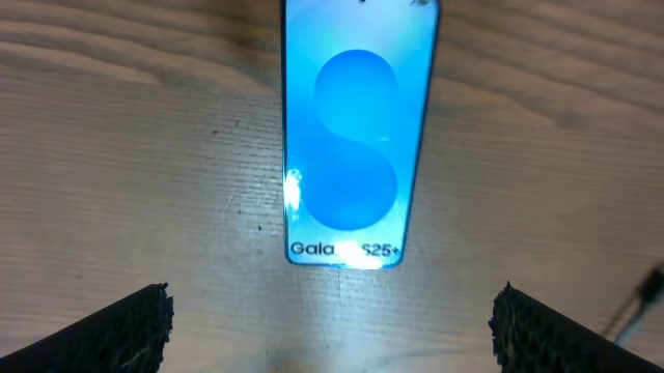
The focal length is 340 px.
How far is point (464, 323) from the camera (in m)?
0.256
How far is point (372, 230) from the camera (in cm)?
20.7
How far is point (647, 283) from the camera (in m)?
0.247
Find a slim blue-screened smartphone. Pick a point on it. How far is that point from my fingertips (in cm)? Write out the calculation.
Where the fingertips would meet: at (331, 306), depth ≈ 9.5 cm
Slim blue-screened smartphone: at (358, 45), depth ≈ 16.4 cm
Ahead = object depth − fingertip depth = 16.4 − 9.5 = 6.9 cm
Right of the fingertips ≈ 1.3 cm
Down from the fingertips ≈ -10.3 cm
Distance = √(ahead² + right² + down²) = √(6.9² + 1.3² + (-10.3)²) = 12.5 cm
